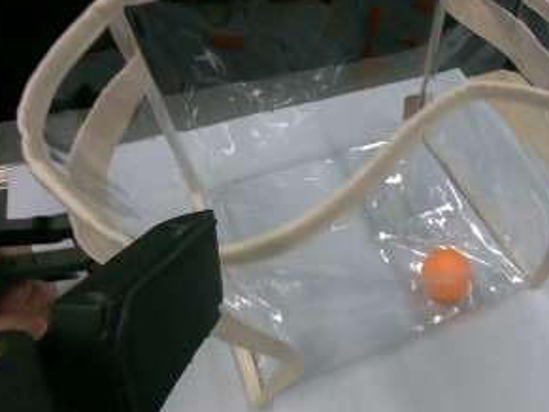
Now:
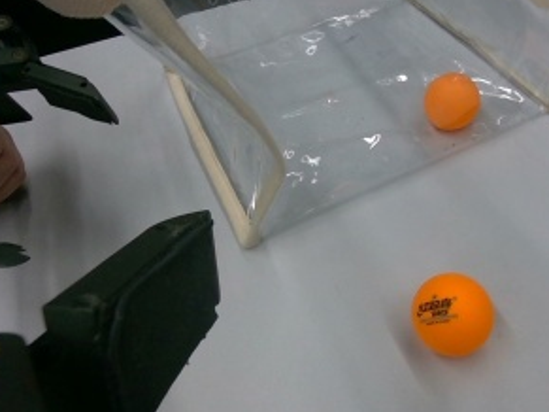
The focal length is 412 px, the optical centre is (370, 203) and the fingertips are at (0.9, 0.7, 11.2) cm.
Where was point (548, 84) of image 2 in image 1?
[536, 258]
